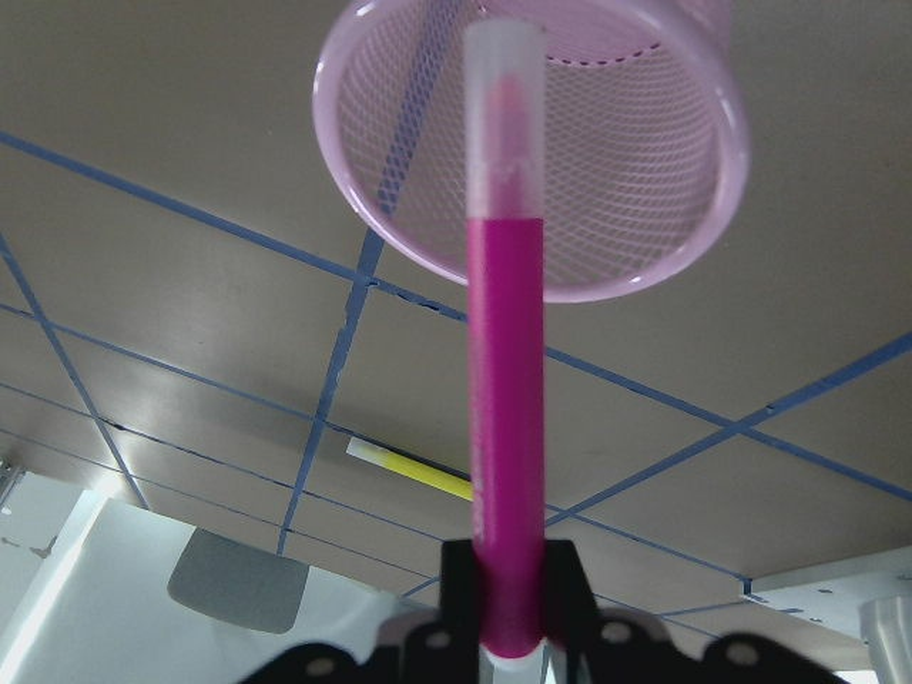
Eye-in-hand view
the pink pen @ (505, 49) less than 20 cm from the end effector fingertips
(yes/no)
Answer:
Yes.
